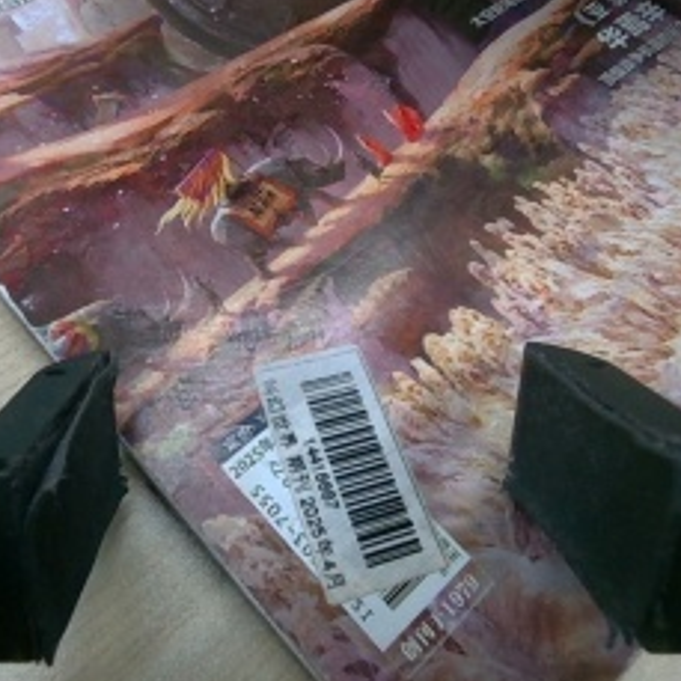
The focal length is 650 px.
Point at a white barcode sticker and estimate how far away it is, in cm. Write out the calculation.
Pixel: (349, 480)
Opposite edges: (304, 358), (387, 587)
Size in the image = sqrt((387 - 304)^2 + (587 - 358)^2) = 244 px
Real size ≈ 4.1 cm
Distance = focal length * real size / size in the image = 650 * 4.1 / 244 = 10.9 cm
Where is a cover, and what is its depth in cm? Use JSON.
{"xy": [423, 176], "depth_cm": 14.2}
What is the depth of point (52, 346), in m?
0.116
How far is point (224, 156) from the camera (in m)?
0.138
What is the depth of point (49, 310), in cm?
11.8
